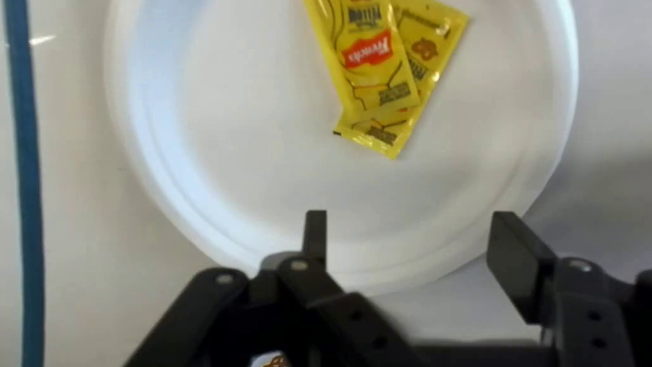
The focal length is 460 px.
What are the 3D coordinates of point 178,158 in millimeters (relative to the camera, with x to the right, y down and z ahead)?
(-83, -14, 262)

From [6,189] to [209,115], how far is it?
14.9 cm

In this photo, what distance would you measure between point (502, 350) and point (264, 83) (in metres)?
0.186

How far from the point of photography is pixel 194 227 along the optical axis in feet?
0.868

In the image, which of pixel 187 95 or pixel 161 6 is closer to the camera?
pixel 161 6

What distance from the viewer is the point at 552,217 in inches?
10.81

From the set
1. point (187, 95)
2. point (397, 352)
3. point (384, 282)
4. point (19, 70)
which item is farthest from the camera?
point (384, 282)

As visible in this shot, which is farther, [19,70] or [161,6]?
[161,6]

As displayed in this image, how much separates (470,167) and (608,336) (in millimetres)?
173

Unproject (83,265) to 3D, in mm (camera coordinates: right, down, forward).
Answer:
(-168, 57, 321)

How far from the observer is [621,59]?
22.7 centimetres

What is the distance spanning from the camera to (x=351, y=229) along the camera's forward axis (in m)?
0.282

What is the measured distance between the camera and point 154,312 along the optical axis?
0.339m

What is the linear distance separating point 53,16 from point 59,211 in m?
0.126

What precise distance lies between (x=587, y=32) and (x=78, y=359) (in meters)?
0.412

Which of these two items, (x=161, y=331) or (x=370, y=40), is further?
(x=370, y=40)

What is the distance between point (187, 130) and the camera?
0.259 meters

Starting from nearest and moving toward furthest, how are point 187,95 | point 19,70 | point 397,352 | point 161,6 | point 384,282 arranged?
point 397,352
point 19,70
point 161,6
point 187,95
point 384,282

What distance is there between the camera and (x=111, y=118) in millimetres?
261

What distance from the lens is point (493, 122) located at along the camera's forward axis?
0.240 meters

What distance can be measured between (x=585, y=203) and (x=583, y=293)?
18.7 centimetres

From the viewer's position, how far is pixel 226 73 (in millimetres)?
243

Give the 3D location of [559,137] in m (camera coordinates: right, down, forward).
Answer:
(0.113, -0.022, 0.226)
